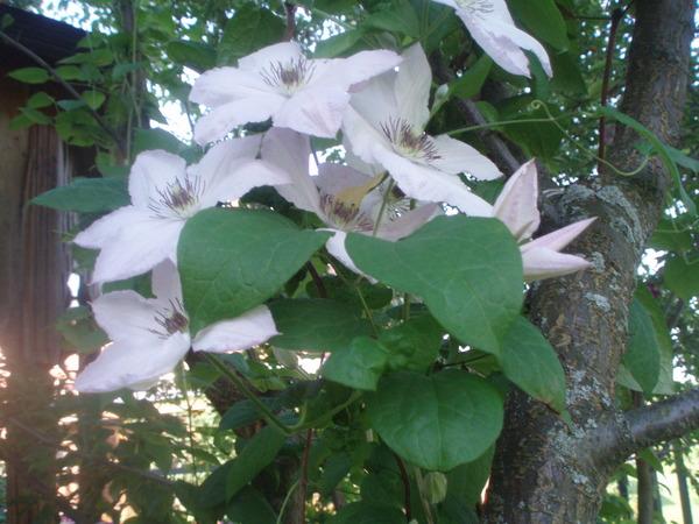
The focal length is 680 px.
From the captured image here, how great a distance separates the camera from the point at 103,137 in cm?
141

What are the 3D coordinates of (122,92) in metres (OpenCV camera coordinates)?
(-0.44, -0.33, 1.33)

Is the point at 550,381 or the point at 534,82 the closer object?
the point at 550,381

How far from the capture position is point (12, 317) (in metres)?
1.64

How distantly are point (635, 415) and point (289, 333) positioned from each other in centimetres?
33

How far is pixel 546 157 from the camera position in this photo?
680mm

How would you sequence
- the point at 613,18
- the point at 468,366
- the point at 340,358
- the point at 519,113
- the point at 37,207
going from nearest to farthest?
the point at 340,358 < the point at 468,366 < the point at 519,113 < the point at 613,18 < the point at 37,207

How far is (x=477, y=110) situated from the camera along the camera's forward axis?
61 centimetres

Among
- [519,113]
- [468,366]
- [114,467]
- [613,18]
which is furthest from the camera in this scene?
[114,467]

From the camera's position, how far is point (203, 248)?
350 millimetres

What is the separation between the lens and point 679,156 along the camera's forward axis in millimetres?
598

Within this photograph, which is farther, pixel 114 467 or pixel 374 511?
pixel 114 467

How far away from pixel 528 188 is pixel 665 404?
11.5 inches

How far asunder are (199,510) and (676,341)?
170cm

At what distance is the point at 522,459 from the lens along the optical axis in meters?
0.50

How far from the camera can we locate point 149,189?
0.47 m

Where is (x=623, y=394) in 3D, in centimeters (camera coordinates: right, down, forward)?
(50, 24, 125)

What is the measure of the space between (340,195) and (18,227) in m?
1.52

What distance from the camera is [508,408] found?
0.54m

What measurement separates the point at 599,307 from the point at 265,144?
320 mm

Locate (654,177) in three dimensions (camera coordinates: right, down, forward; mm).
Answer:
(323, -90, 723)

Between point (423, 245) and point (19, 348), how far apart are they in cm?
151

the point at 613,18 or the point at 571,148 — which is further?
the point at 571,148
